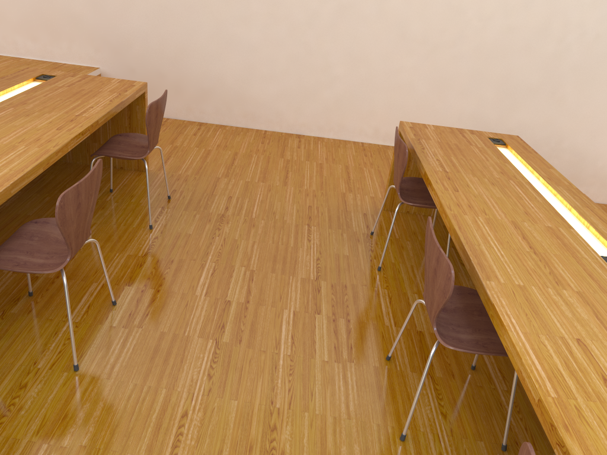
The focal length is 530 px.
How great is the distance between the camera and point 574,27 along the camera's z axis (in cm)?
434

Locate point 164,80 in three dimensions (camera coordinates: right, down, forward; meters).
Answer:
(-1.22, -1.29, 4.61)

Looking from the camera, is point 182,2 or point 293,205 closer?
point 293,205

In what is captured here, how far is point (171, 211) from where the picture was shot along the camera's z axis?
10.3 feet

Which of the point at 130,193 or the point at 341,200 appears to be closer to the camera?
the point at 130,193

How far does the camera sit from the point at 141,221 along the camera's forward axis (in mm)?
2992

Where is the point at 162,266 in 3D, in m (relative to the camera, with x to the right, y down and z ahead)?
(-0.70, 0.20, 2.61)

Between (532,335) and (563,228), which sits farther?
(563,228)

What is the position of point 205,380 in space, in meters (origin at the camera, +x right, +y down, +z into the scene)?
(-0.37, 0.57, 1.96)

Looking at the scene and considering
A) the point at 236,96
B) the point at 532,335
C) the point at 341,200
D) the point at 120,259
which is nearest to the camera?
the point at 532,335

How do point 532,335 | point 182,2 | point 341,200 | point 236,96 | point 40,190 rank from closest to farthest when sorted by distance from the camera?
point 532,335 < point 40,190 < point 341,200 < point 182,2 < point 236,96

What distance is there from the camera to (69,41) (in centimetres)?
448

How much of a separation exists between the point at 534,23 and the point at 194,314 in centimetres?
375

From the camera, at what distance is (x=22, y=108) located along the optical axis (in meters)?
2.62

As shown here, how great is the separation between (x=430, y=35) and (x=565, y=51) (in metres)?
1.15

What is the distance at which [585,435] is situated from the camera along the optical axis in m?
1.14

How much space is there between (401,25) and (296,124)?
1.21 metres

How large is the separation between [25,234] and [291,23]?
10.1 feet

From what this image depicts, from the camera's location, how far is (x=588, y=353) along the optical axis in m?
1.39

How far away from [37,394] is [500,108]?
4.23 meters

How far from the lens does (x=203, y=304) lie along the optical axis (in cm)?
238

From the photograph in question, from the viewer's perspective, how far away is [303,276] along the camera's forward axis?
8.79 feet

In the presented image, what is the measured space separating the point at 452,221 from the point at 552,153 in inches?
132
